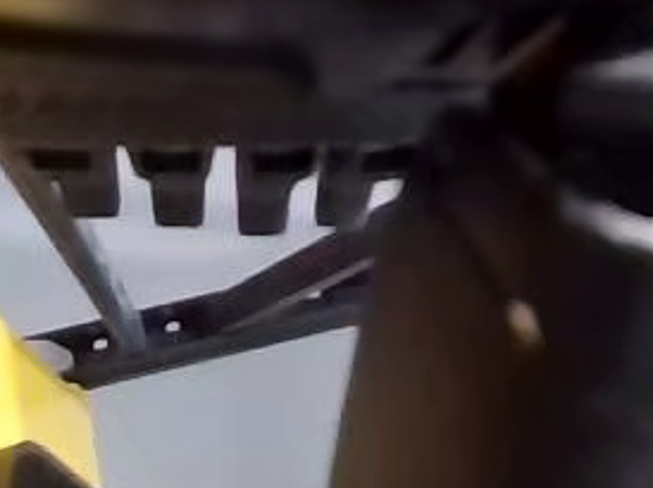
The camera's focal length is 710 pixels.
point x=396, y=274 distance from lens = 7 centimetres
depth reading for point x=358, y=36 = 5 centimetres
measured depth of point x=575, y=158 = 6 centimetres
range to point x=596, y=396 = 5 centimetres
